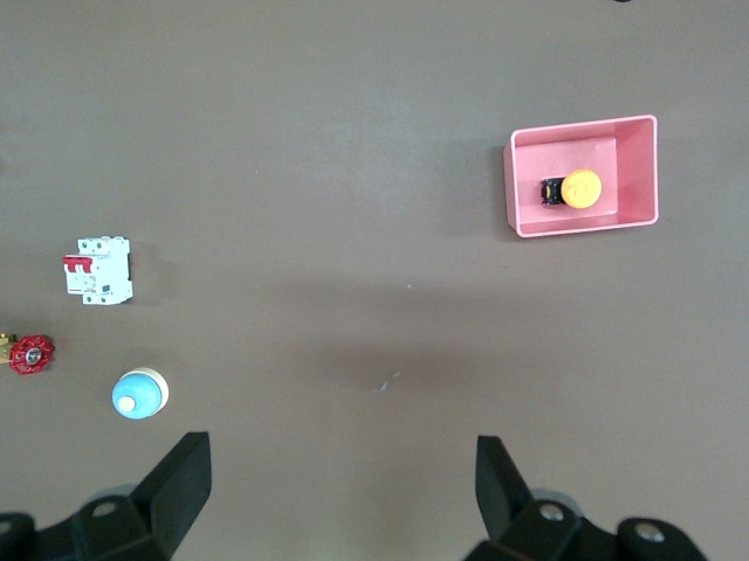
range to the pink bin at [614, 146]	51.8 cm
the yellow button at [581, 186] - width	3.8 cm
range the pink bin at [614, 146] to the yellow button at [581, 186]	11.6 cm
